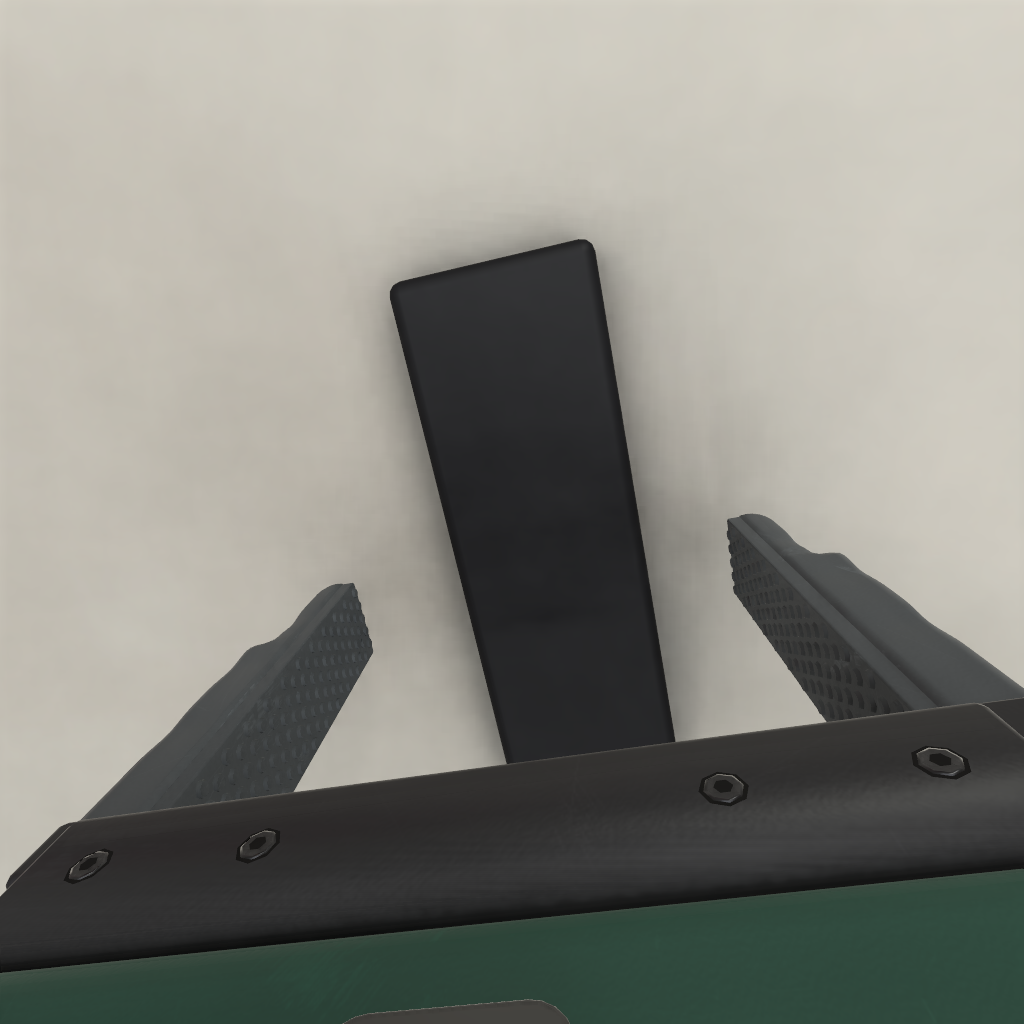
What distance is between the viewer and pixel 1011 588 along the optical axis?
20.7 cm

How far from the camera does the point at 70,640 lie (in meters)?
0.234

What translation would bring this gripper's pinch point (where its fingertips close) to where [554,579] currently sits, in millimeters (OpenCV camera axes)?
(5, -1, 12)

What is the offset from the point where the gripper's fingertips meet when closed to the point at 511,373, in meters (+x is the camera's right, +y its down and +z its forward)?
(-0.009, -0.063, -0.005)

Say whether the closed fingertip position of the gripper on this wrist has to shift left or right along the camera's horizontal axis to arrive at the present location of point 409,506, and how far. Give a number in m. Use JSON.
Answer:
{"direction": "left", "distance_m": 0.044}

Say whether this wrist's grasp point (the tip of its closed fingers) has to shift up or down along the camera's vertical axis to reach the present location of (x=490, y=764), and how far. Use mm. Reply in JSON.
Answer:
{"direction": "down", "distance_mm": 75}

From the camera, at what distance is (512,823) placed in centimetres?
6.4

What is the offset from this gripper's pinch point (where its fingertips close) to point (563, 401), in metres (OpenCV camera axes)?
(0.006, -0.055, -0.004)

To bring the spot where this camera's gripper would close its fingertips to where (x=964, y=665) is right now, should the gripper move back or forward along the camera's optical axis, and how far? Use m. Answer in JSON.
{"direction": "back", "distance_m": 0.094}

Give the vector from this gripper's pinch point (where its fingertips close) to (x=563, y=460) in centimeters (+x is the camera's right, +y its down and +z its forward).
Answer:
(0.7, -3.8, 0.1)

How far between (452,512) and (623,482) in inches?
2.09

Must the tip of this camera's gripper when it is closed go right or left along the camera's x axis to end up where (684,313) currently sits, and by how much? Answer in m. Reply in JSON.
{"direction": "right", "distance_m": 0.044}

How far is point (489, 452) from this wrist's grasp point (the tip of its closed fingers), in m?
0.043

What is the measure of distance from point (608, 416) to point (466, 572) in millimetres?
66

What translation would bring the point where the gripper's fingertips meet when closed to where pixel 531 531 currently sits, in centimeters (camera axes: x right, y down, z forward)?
(-0.3, -1.7, 0.8)

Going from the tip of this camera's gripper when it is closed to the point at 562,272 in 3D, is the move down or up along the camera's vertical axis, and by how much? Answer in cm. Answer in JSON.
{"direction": "up", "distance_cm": 8.9}

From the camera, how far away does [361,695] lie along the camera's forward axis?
0.233 m

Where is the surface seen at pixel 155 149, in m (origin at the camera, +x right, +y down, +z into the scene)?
(-0.106, -0.108, 0.185)

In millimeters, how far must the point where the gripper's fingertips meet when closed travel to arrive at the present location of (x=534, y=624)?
22

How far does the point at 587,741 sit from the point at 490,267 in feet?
0.510
